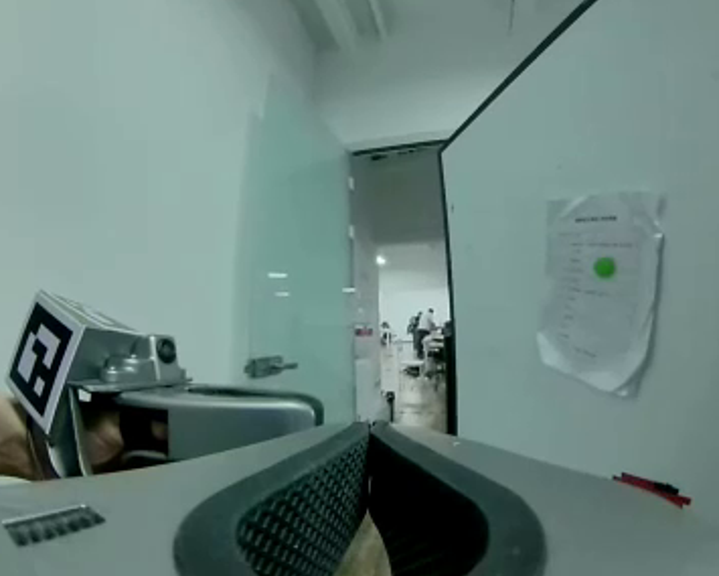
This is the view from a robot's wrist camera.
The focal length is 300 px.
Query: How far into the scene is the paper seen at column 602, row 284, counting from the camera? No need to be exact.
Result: 39 centimetres
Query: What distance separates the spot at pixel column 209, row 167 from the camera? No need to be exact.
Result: 115 centimetres
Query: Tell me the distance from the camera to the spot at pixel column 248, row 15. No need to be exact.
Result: 138 centimetres
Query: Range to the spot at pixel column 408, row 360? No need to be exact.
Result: 330 centimetres
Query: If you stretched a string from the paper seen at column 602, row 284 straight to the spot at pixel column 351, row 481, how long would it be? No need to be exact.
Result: 48 centimetres
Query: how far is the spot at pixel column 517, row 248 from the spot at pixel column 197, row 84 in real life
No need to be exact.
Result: 139 centimetres
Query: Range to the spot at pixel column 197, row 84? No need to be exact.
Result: 107 centimetres
